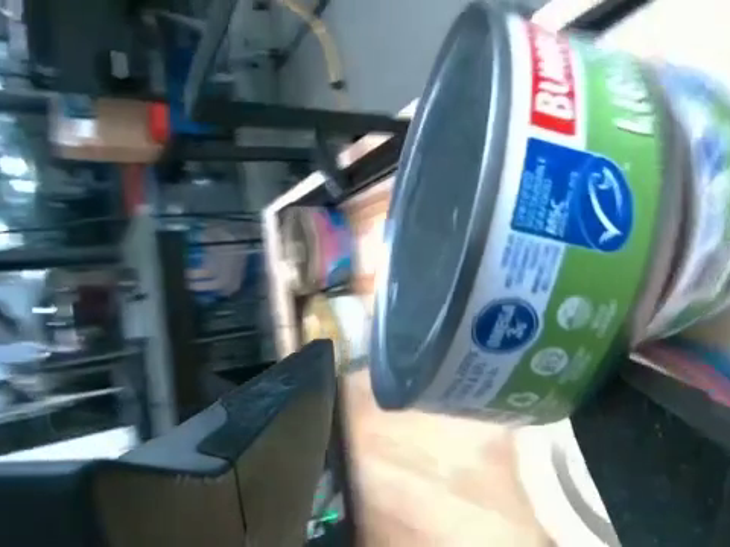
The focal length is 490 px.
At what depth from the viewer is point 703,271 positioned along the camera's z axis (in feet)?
0.348

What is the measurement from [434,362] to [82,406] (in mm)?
3133

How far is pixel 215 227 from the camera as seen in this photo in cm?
271.2

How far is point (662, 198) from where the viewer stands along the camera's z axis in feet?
0.251

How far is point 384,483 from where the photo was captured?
1.557 feet

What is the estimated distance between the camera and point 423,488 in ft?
1.353

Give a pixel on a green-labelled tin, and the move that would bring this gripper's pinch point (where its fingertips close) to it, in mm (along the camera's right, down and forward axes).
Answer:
(551, 228), offset (8, -26, -35)

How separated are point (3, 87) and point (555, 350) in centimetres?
375.9

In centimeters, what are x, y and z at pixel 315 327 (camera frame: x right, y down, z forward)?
(-4.7, 5.3, 49.4)

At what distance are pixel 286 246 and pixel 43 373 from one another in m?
2.829

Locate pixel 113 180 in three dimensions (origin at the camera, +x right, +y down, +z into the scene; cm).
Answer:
(-159.2, -59.5, 327.6)

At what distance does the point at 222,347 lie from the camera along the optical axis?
3418 millimetres

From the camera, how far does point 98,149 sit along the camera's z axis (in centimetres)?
194.0

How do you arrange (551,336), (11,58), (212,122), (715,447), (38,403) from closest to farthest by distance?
(715,447) < (551,336) < (212,122) < (38,403) < (11,58)

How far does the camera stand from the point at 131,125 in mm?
1936

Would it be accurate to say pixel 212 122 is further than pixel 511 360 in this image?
Yes

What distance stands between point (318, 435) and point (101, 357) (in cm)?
316.1

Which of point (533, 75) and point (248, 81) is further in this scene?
point (248, 81)
